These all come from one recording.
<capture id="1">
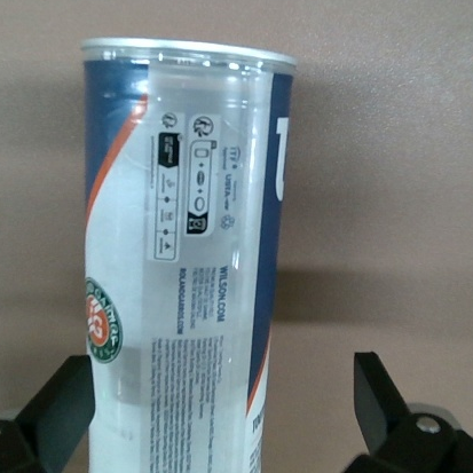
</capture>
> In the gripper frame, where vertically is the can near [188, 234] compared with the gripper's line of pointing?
You need 0.053 metres up.
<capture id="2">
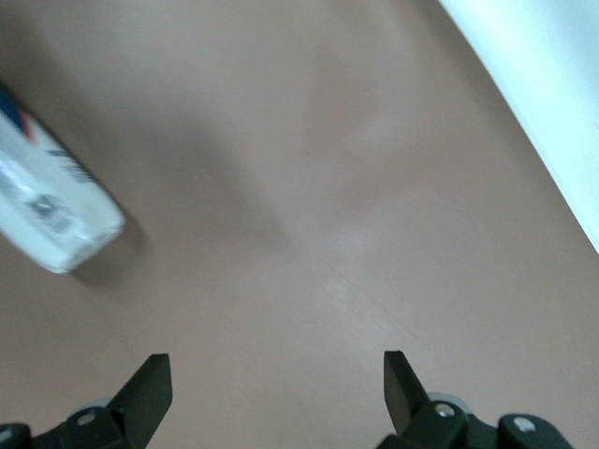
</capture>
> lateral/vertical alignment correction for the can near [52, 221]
Correction is 0.182 metres left and 0.050 metres up.
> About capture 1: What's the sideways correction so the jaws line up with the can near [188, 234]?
It comes to 0.009 metres left.
